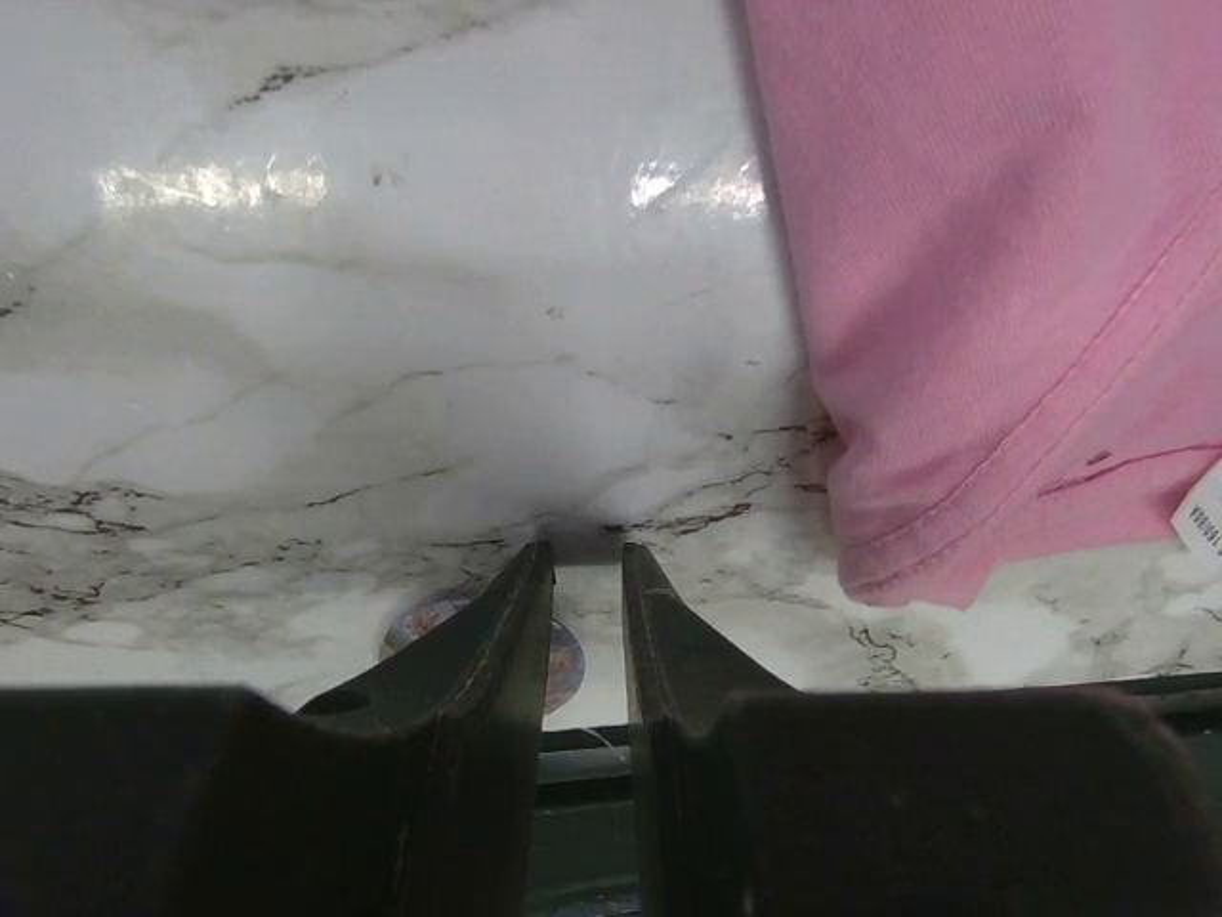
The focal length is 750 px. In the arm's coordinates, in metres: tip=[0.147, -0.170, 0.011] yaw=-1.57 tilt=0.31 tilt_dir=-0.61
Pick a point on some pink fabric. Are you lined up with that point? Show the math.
Pink fabric: pixel (999, 167)
Going straight down, the gripper lands at: (581, 550)
Gap right in the picture ~ 0.056 m
Gap up in the picture ~ 0.077 m
Picture right, in the arm's axes = (cos(yaw), sin(yaw)) = (cos(-1.57), sin(-1.57)) = (0.001, -1.000)
Picture up, in the arm's axes = (-sin(yaw), cos(yaw)) = (1.000, 0.001)
Move = gap right * picture right + gap up * picture up = 0.056 * (0.001, -1.000) + 0.077 * (1.000, 0.001) = (0.077, -0.056) m
Target = tip + move = (0.147, -0.170) + (0.077, -0.056) = (0.224, -0.226) m
Distance to move = sqrt(0.077**2 + (-0.056)**2) = 0.095 m
Lined up (within 0.02 m)? 0.095 >= 0.02, so no
